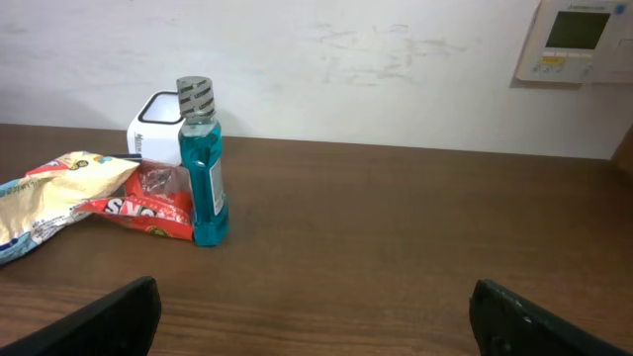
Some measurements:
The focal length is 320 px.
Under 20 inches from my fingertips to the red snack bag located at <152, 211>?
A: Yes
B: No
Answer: A
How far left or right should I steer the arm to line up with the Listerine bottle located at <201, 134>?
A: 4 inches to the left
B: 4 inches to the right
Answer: A
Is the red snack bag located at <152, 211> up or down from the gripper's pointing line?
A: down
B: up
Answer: A
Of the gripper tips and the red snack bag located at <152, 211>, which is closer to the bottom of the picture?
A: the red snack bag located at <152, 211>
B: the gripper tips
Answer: B
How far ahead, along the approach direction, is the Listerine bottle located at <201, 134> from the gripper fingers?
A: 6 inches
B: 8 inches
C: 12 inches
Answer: B
